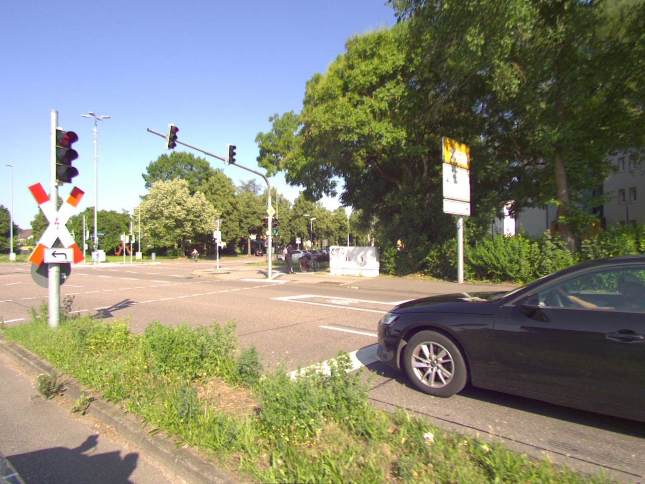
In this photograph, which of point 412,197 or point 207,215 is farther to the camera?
point 207,215

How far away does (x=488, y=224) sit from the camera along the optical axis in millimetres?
17331

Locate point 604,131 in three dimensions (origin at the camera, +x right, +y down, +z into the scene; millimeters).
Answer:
(10073, -3852, 15108)

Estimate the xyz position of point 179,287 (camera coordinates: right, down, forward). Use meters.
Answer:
(-5.97, 1.84, 16.47)

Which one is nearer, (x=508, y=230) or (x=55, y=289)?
(x=55, y=289)

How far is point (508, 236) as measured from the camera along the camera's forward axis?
56.9 feet

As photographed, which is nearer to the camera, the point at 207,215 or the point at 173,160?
the point at 207,215

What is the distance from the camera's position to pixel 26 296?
12.3 metres

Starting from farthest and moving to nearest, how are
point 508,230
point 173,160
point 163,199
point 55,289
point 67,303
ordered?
point 173,160, point 163,199, point 508,230, point 55,289, point 67,303

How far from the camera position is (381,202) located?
23182 millimetres

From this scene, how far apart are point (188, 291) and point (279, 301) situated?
15.6 feet

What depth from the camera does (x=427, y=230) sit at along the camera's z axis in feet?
61.6

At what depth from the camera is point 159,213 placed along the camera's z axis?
2160 inches

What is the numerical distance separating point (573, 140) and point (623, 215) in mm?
26147

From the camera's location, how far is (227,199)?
67.5 metres

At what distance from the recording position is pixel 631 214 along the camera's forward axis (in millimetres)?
35143

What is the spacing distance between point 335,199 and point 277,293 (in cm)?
759

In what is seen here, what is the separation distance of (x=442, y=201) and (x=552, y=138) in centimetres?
458

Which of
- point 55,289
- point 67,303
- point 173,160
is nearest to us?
point 67,303

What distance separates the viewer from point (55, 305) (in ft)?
32.9

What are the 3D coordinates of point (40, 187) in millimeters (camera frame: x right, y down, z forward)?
(-4365, -814, 5937)

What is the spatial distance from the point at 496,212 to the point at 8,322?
17.2m

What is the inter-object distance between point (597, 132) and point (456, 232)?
19.8ft
